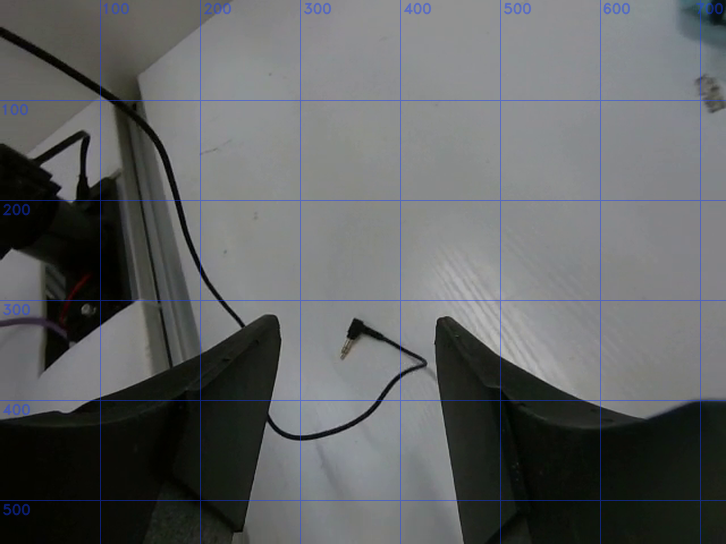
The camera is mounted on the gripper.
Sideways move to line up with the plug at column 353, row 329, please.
Left: 8 mm.
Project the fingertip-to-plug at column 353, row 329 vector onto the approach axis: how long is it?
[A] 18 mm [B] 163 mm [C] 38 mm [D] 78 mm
[D]
